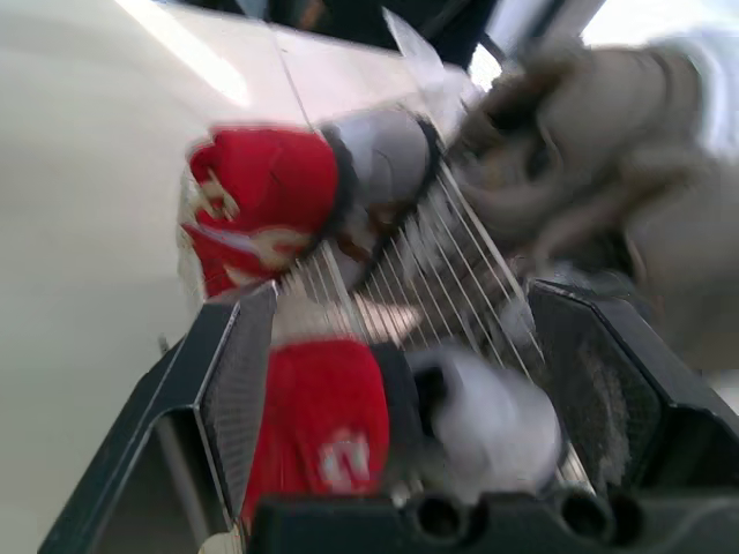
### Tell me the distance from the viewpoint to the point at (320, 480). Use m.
0.136 metres

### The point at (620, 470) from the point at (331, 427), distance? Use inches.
3.5 inches

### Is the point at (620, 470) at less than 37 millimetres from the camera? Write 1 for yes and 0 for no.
0

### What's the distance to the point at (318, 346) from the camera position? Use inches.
6.3 inches

